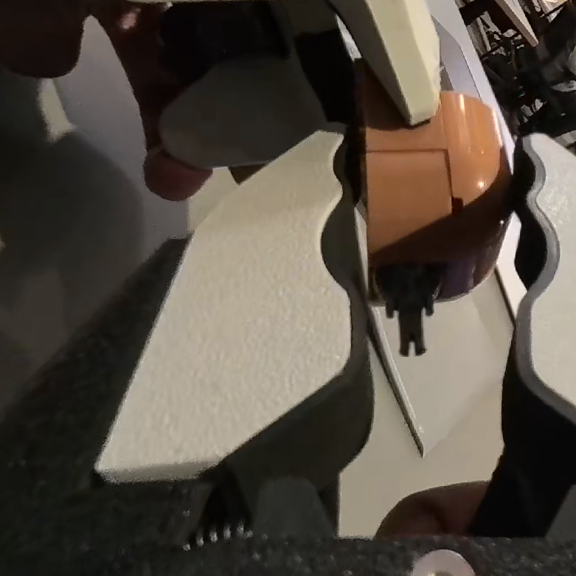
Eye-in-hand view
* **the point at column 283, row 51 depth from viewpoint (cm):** 17.3
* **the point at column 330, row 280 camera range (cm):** 8.8
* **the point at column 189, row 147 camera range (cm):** 17.3
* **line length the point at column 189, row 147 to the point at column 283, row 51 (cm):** 3.9
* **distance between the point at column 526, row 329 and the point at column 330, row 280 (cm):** 2.9
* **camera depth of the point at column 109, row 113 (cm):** 22.7
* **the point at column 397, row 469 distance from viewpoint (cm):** 26.4
